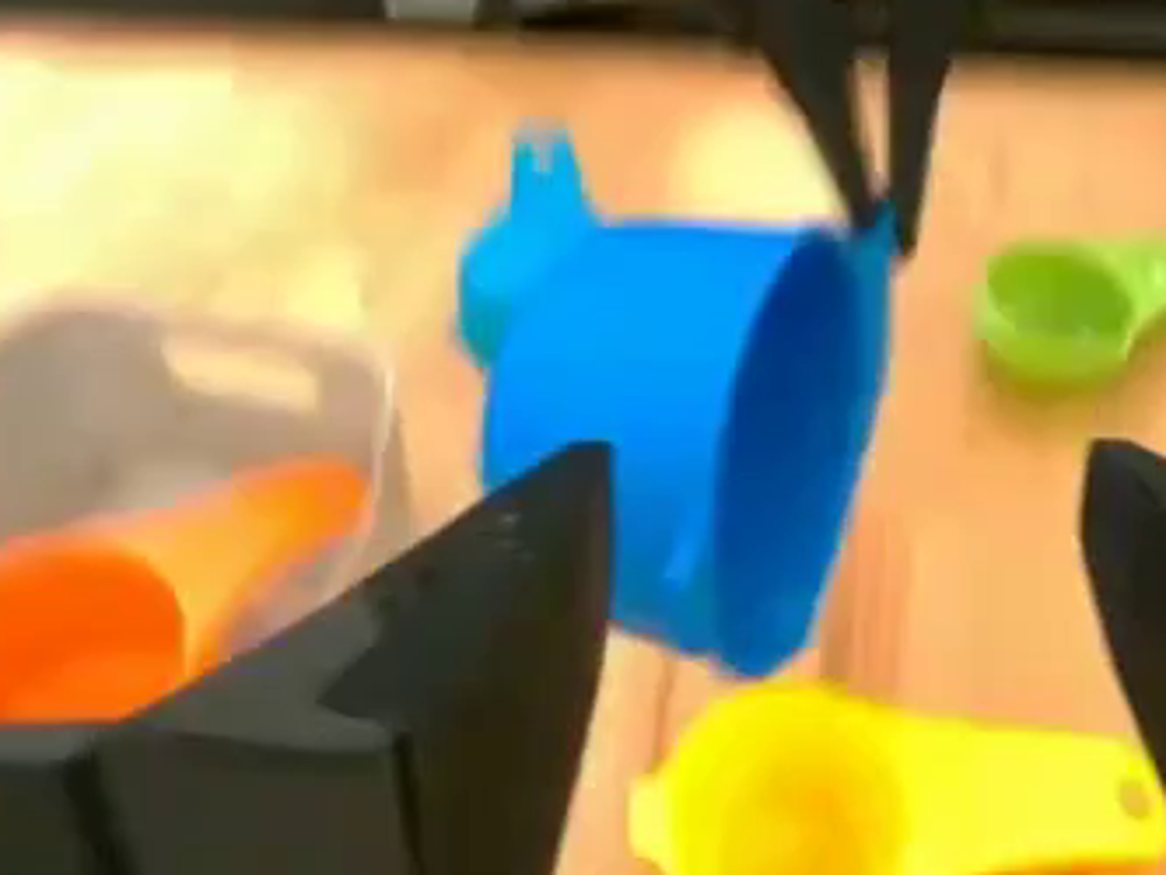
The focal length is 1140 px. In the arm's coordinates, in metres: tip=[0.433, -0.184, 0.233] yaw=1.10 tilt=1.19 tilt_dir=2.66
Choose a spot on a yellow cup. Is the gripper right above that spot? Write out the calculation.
Yellow cup: pixel (831, 806)
Where the gripper would land: below the image
Error right in the image: about 0.015 m
Error up in the image: about 0.064 m
Image right, in the arm's axes = (cos(yaw), sin(yaw)) = (cos(1.10), sin(1.10)) = (0.454, 0.891)
Image up, in the arm's axes = (-sin(yaw), cos(yaw)) = (-0.891, 0.454)
Move = error right * image right + error up * image up = 0.015 * (0.454, 0.891) + 0.064 * (-0.891, 0.454) = (-0.050, 0.042) m
Target = tip + move = (0.433, -0.184) + (-0.050, 0.042) = (0.383, -0.142) m
Distance to move = sqrt((-0.050)^2 + 0.042^2) = 0.065 m
Lined up (within 0.02 m)? 0.065 >= 0.02, so no
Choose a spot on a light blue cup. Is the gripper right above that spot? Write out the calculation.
Light blue cup: pixel (684, 334)
Where the gripper would land: below the image
Error right in the image: about -0.020 m
Error up in the image: about 0.058 m
Image right, in the arm's axes = (cos(yaw), sin(yaw)) = (cos(1.10), sin(1.10)) = (0.454, 0.891)
Image up, in the arm's axes = (-sin(yaw), cos(yaw)) = (-0.891, 0.454)
Move = error right * image right + error up * image up = -0.020 * (0.454, 0.891) + 0.058 * (-0.891, 0.454) = (-0.061, 0.009) m
Target = tip + move = (0.433, -0.184) + (-0.061, 0.009) = (0.372, -0.175) m
Distance to move = sqrt((-0.061)^2 + 0.009^2) = 0.062 m
Lined up (within 0.02 m)? 0.062 >= 0.02, so no
